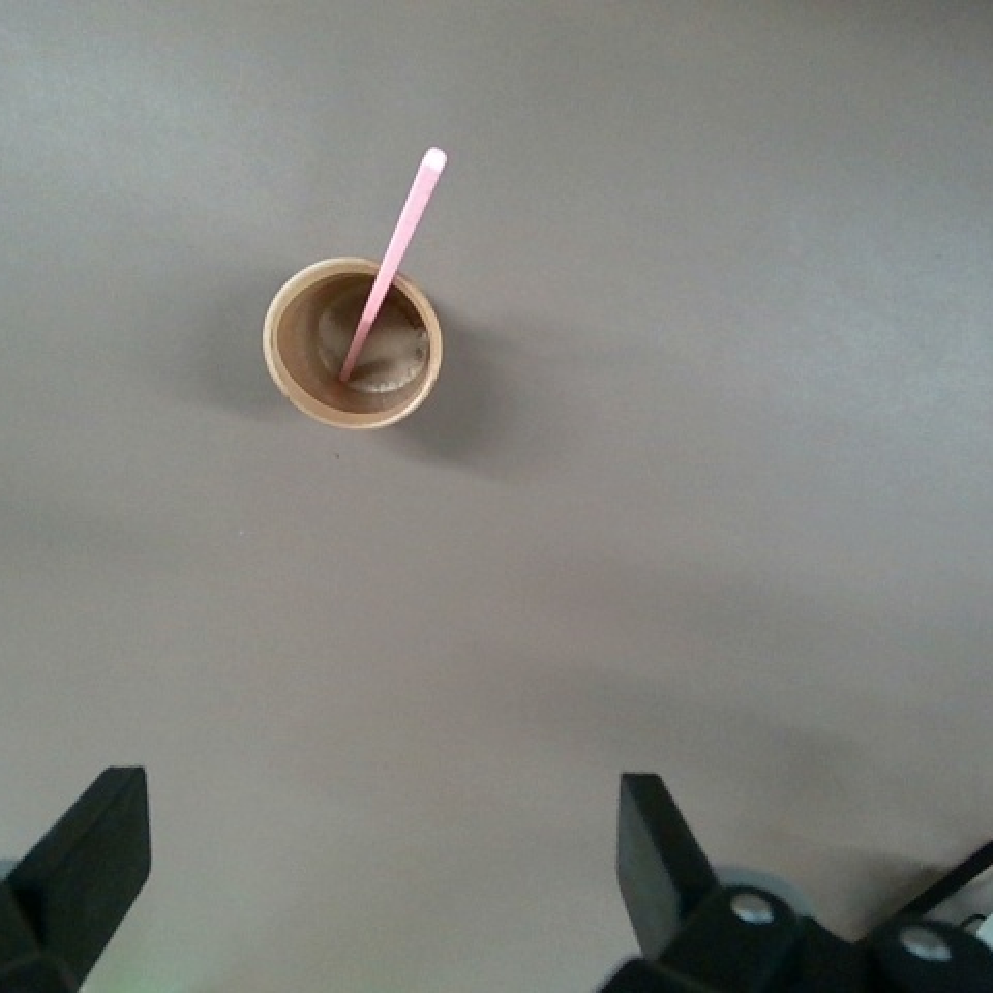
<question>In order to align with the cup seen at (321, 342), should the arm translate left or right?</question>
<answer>left</answer>
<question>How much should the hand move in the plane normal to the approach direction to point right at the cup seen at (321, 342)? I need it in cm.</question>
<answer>left: 5.9 cm / up: 11.7 cm</answer>
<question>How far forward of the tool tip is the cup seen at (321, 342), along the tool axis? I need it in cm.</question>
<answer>approx. 33.4 cm</answer>
